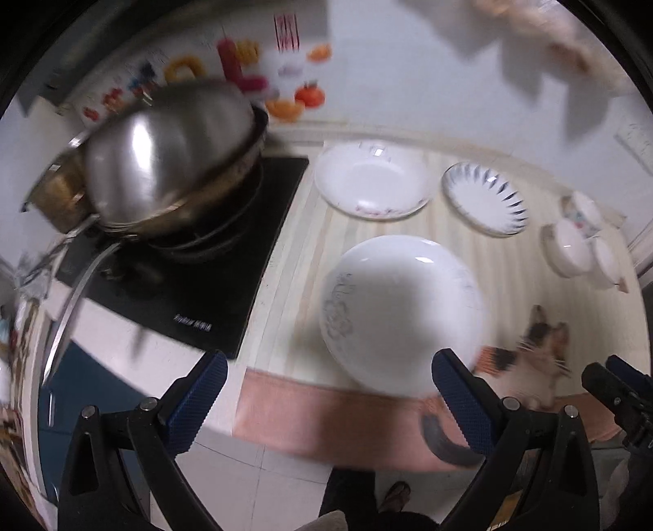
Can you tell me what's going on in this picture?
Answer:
Black gripper jaws reach toward a counter with white plates and small bowls on a striped cover, beside a black cooktop holding metal cookware.
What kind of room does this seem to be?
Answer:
A kitchen
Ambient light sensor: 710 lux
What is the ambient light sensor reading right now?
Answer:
710 lux
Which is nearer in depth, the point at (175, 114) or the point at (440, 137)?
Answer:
That's the point at (175, 114).
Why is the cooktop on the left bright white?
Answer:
The cooktop is actually black, not white.
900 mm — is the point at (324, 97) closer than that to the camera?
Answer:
yes
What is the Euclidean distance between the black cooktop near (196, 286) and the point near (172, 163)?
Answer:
approx 196 mm
